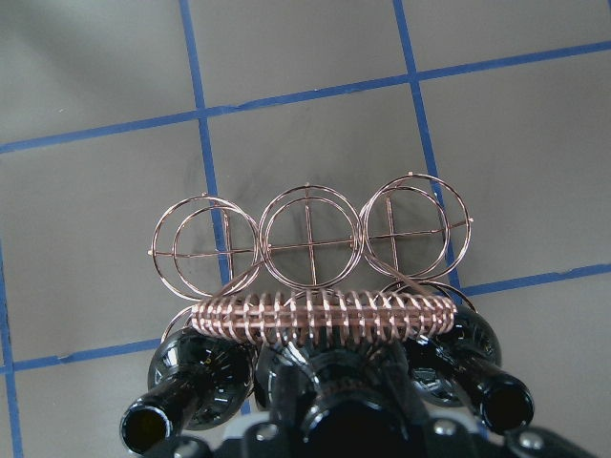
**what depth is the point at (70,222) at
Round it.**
About 0.48 m

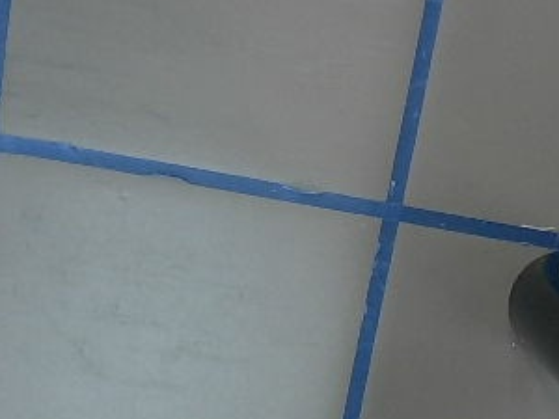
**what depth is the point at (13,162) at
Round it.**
About 0.52 m

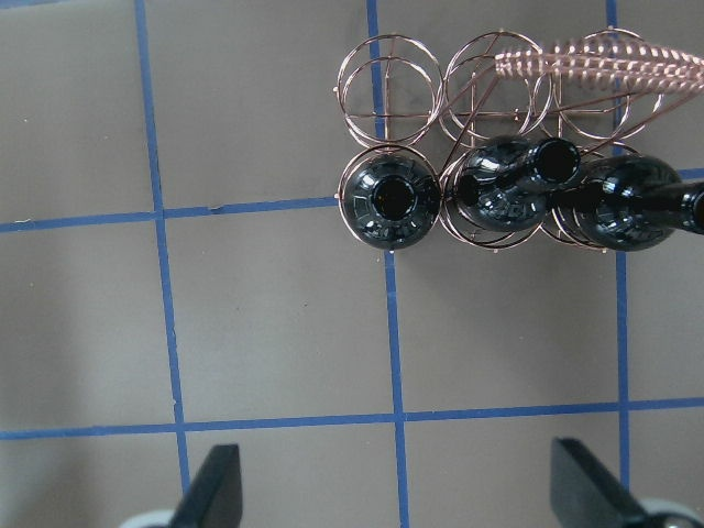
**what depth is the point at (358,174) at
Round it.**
About 0.38 m

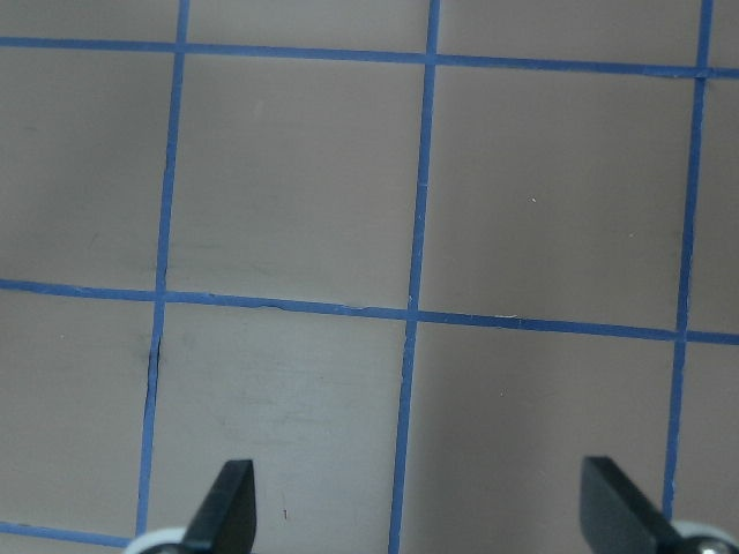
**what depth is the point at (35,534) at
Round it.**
About 0.51 m

